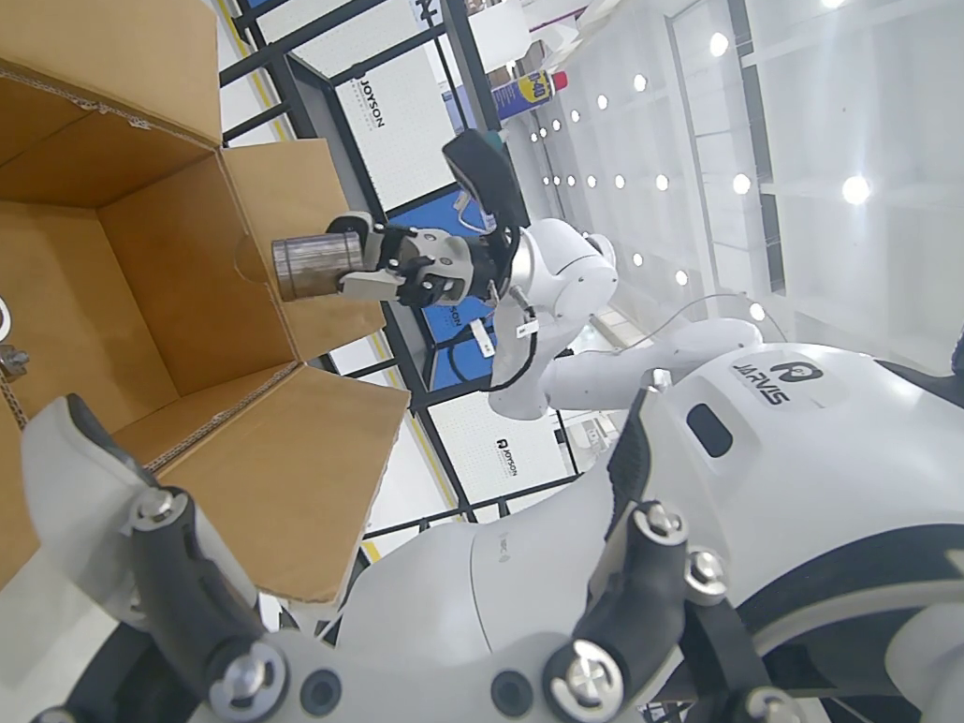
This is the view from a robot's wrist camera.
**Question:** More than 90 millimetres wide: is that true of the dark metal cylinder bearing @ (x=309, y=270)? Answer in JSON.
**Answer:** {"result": false}

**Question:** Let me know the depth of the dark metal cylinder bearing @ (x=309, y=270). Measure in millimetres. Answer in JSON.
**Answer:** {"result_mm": 355}

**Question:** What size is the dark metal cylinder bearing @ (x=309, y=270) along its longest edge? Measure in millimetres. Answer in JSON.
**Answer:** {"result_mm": 69}

